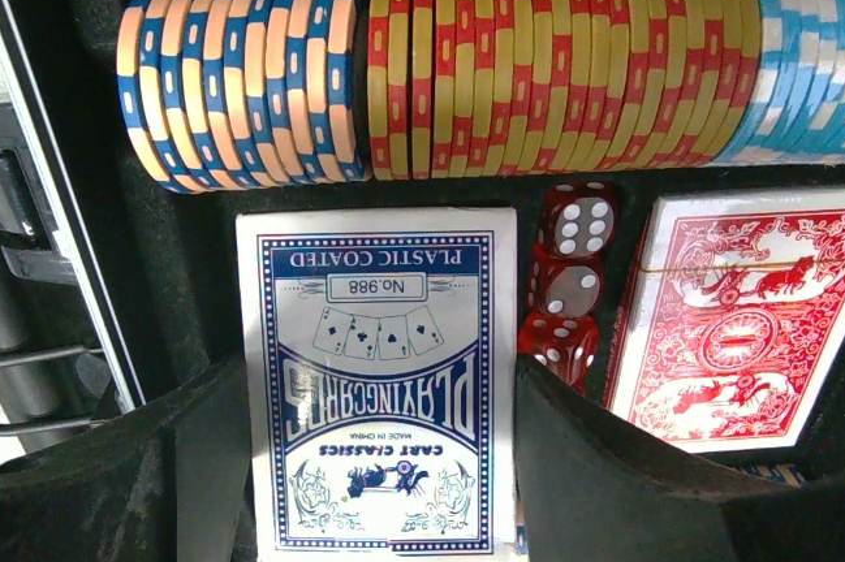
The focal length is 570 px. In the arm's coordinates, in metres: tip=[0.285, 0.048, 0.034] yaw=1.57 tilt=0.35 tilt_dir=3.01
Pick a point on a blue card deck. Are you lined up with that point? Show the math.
Blue card deck: pixel (378, 286)
Spot straight below the gripper: (384, 360)
Offset right in the image ≈ -0.001 m
Offset up in the image ≈ 0.027 m
Image right, in the arm's axes = (cos(yaw), sin(yaw)) = (cos(1.57), sin(1.57)) = (0.001, 1.000)
Image up, in the arm's axes = (-sin(yaw), cos(yaw)) = (-1.000, 0.001)
Move = offset right × image right + offset up × image up = -0.001 × (0.001, 1.000) + 0.027 × (-1.000, 0.001) = (-0.027, -0.001) m
New position = tip + move = (0.285, 0.048) + (-0.027, -0.001) = (0.258, 0.047) m
Distance to move = √((-0.027)² + (-0.001)²) = 0.027 m
Lined up (within 0.02 m)? 0.027 ≥ 0.02, so no
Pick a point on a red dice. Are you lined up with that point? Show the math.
Red dice: pixel (577, 214)
Spot straight below the gripper: (384, 360)
Offset right in the image ≈ 0.047 m
Offset up in the image ≈ 0.039 m
Image right, in the arm's axes = (cos(yaw), sin(yaw)) = (cos(1.57), sin(1.57)) = (0.001, 1.000)
Image up, in the arm's axes = (-sin(yaw), cos(yaw)) = (-1.000, 0.001)
Move = offset right × image right + offset up × image up = 0.047 × (0.001, 1.000) + 0.039 × (-1.000, 0.001) = (-0.039, 0.047) m
New position = tip + move = (0.285, 0.048) + (-0.039, 0.047) = (0.246, 0.095) m
Distance to move = √((-0.039)² + 0.047²) = 0.061 m
Lined up (within 0.02 m)? 0.061 ≥ 0.02, so no
